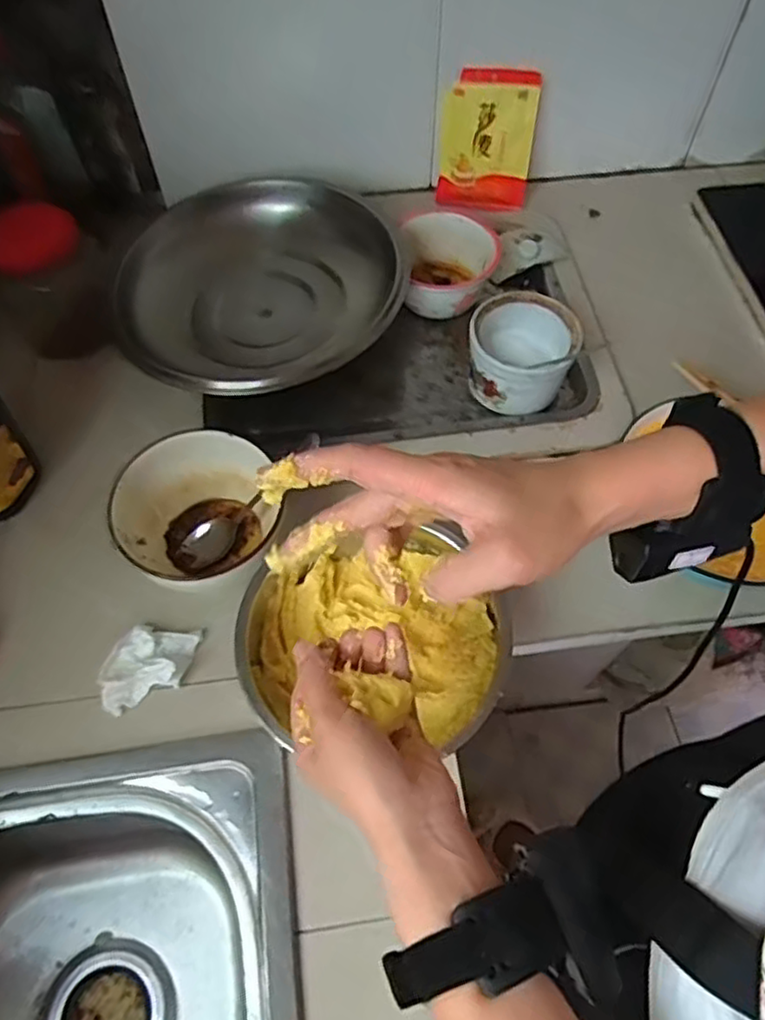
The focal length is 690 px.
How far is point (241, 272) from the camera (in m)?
0.681
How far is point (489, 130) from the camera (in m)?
0.784
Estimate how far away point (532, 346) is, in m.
0.634
